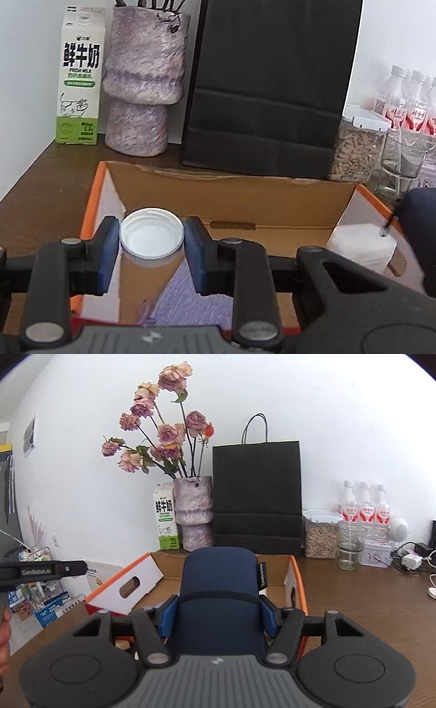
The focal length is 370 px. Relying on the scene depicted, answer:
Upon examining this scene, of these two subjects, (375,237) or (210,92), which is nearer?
(375,237)

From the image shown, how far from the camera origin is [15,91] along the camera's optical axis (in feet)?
2.07

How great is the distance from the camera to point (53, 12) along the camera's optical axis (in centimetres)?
57.4

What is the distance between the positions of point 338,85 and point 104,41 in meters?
0.39

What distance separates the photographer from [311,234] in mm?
468

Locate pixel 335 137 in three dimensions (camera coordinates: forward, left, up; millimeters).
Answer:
(602, -202, 62)

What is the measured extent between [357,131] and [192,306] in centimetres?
44.6

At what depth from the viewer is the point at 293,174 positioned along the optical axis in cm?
62.7

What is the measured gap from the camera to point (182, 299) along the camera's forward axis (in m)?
0.31

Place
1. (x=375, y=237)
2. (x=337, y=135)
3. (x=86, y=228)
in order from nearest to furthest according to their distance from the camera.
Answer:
(x=86, y=228)
(x=375, y=237)
(x=337, y=135)

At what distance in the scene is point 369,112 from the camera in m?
0.67

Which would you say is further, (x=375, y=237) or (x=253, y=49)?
(x=253, y=49)

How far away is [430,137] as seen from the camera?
0.70 meters

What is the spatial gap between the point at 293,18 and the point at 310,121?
16.8 cm

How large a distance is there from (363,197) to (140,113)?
35.8 cm

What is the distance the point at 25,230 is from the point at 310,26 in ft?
1.63

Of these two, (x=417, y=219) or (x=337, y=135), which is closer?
(x=417, y=219)

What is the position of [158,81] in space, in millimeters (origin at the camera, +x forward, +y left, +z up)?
(536, 88, 144)

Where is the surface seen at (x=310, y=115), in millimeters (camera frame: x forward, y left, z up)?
(584, -154, 98)

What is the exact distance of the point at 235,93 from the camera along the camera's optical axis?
564 mm

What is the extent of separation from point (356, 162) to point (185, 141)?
31.5 cm

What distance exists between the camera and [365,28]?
0.64m

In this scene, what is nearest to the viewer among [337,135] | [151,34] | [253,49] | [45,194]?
[45,194]
